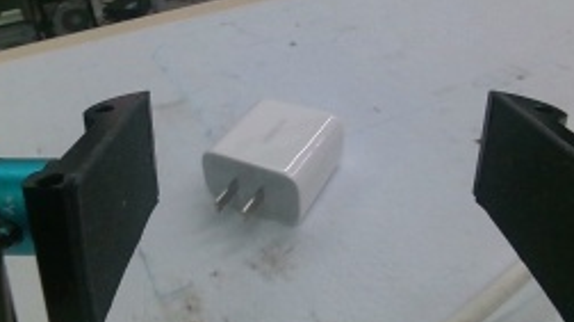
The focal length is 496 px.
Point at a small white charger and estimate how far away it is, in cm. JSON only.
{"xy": [276, 156], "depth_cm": 20.3}
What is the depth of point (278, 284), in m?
0.185
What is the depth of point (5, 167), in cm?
8.0
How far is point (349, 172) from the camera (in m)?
0.236
